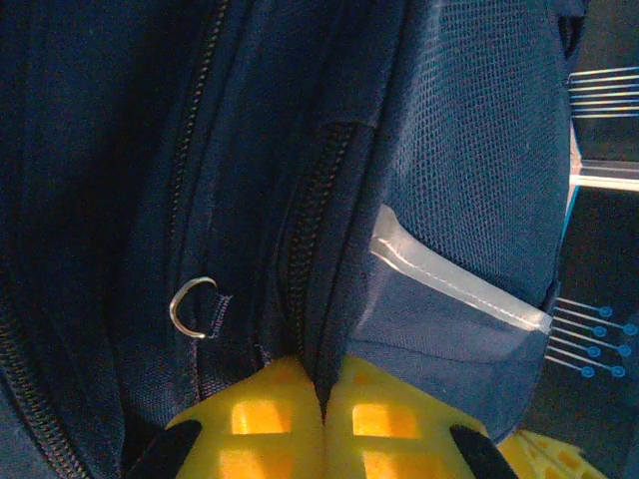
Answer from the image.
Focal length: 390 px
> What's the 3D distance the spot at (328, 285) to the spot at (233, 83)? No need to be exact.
around 5 cm
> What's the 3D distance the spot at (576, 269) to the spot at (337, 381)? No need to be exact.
around 81 cm
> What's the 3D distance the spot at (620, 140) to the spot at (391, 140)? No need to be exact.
around 77 cm
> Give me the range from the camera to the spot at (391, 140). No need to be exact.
around 8 cm
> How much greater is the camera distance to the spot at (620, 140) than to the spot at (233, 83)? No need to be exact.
around 56 cm
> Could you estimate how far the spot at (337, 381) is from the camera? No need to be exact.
around 8 cm
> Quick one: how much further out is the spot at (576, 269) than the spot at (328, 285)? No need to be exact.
around 65 cm
